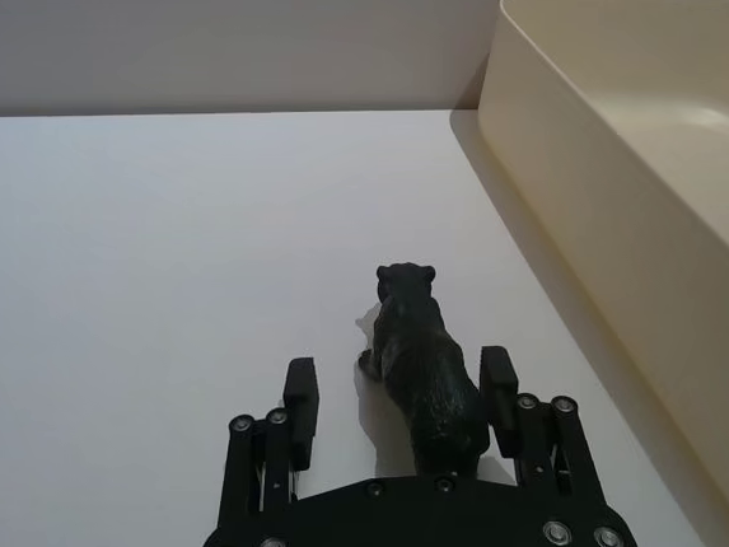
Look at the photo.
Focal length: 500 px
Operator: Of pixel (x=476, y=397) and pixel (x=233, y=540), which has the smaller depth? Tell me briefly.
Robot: Comparing pixel (x=476, y=397) and pixel (x=233, y=540), the smaller distance from the camera belongs to pixel (x=233, y=540).
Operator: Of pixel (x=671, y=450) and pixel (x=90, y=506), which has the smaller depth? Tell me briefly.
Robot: Comparing pixel (x=671, y=450) and pixel (x=90, y=506), the smaller distance from the camera belongs to pixel (x=90, y=506).
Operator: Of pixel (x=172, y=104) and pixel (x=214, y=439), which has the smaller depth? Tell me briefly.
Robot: Comparing pixel (x=172, y=104) and pixel (x=214, y=439), the smaller distance from the camera belongs to pixel (x=214, y=439).
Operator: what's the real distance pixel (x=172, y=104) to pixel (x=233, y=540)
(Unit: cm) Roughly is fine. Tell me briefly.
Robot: Taking depth into account, pixel (x=172, y=104) and pixel (x=233, y=540) are 26 centimetres apart.
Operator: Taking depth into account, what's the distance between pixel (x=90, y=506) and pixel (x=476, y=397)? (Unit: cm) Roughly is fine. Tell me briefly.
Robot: distance from pixel (x=90, y=506) to pixel (x=476, y=397) is roughly 12 centimetres
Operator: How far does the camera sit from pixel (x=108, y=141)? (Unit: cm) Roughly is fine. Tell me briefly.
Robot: Relative to the camera, pixel (x=108, y=141) sits at a depth of 27 centimetres.
